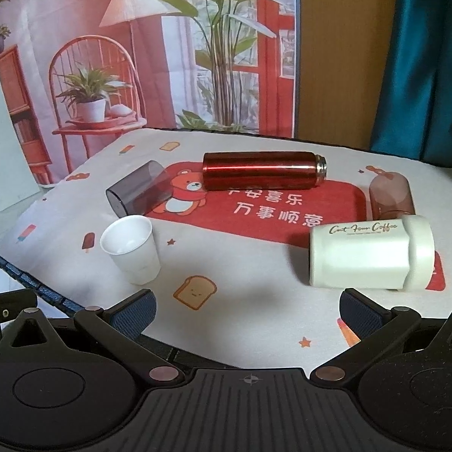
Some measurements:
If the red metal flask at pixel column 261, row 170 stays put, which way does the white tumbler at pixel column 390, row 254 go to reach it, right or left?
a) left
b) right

a)

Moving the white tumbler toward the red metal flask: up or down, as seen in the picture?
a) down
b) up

b)

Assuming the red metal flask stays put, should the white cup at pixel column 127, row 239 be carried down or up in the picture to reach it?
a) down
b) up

b)

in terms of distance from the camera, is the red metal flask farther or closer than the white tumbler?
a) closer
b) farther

b)

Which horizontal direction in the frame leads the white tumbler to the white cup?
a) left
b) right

a)

